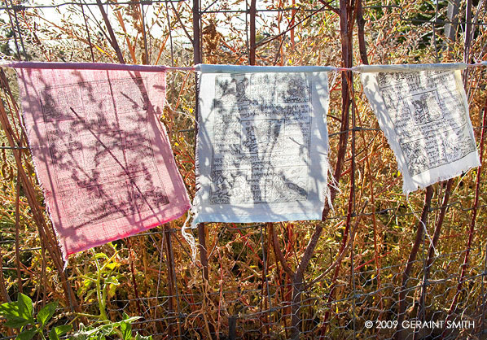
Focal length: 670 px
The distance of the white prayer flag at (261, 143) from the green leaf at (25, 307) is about 0.422 m.
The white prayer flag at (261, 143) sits 1.031 m from the camera.
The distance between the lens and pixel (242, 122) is 1.027 m.
